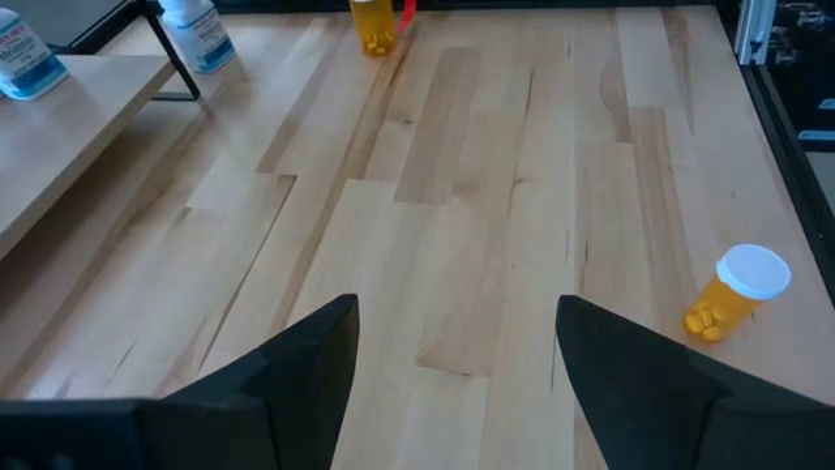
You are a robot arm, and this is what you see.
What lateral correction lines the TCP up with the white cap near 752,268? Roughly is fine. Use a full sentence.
The off-center distance of the white cap near 752,268 from the gripper centerline is 14 cm right.
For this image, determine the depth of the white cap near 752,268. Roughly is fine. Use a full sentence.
The depth of the white cap near 752,268 is 19 cm.
